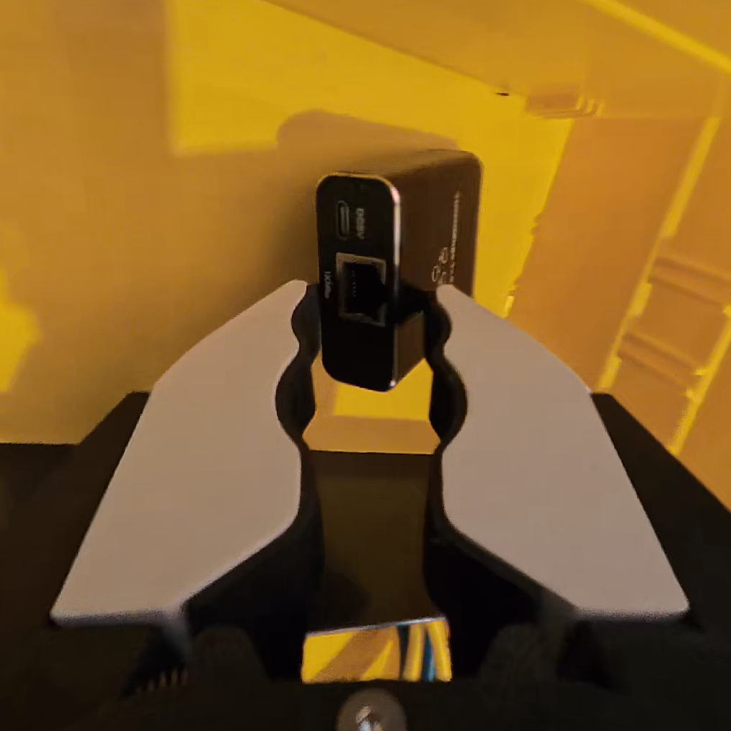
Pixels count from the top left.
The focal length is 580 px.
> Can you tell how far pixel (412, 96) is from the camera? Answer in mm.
Maybe 165 millimetres.
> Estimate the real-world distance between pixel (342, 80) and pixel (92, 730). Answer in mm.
Estimated: 152 millimetres.
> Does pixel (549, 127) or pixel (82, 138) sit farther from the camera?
Pixel (549, 127) is the farther one.
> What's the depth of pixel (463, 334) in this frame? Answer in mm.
That's 108 millimetres.
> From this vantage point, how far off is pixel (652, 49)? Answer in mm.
It's about 110 millimetres away.
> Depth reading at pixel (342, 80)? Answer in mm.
It's 156 millimetres away.
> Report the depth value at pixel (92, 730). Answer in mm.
54 millimetres from the camera.
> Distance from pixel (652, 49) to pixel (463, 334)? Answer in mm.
The distance is about 69 millimetres.
